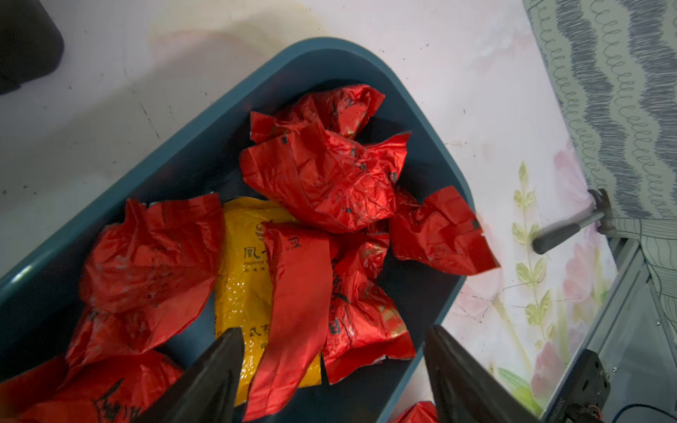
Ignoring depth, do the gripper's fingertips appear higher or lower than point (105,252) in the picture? lower
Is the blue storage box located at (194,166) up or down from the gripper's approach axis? up
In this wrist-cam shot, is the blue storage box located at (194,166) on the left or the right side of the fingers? left
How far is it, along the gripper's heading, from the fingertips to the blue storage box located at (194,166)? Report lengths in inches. approximately 1.9 inches
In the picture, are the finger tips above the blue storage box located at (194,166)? no
